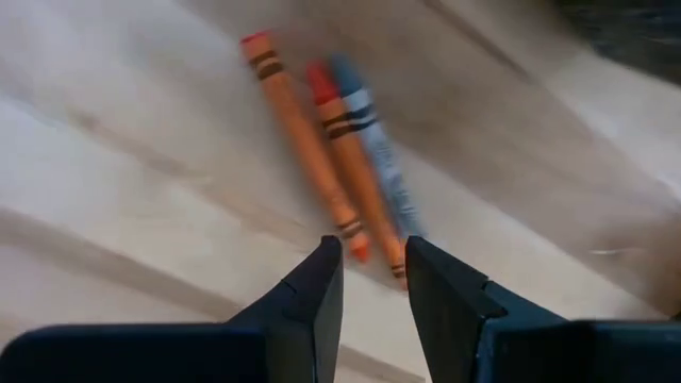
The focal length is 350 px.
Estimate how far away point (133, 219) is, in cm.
12.3
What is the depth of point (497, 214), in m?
0.14
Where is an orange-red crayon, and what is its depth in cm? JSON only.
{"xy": [256, 46], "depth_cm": 10.4}
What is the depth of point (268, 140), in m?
0.12
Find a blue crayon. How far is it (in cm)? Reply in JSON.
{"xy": [363, 117], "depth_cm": 11.1}
